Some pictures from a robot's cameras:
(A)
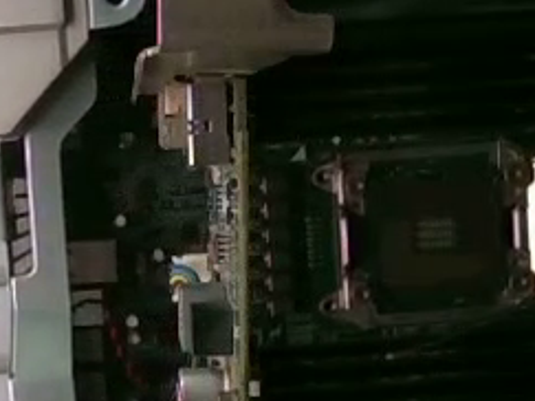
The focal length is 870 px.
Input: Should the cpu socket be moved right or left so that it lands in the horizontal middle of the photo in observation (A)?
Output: left
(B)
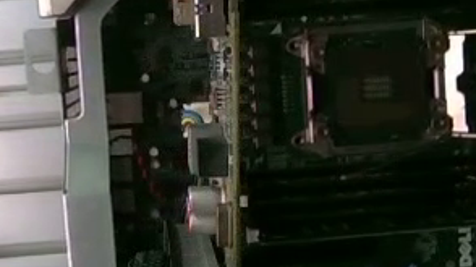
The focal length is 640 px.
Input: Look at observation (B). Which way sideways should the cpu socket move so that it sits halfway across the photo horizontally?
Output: left
